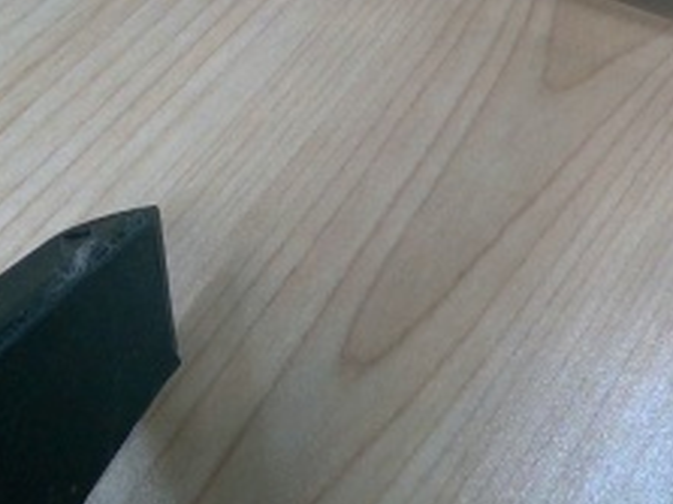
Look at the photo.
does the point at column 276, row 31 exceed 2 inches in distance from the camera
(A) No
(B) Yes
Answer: B
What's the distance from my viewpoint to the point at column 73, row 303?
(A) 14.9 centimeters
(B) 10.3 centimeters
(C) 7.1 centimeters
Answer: C
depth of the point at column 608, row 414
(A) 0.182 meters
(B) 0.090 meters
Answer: B
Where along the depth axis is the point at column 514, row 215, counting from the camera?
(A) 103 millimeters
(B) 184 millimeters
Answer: A
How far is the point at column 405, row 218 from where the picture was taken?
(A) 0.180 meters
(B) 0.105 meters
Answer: B
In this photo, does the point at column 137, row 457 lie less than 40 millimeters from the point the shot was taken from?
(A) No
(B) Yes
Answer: A
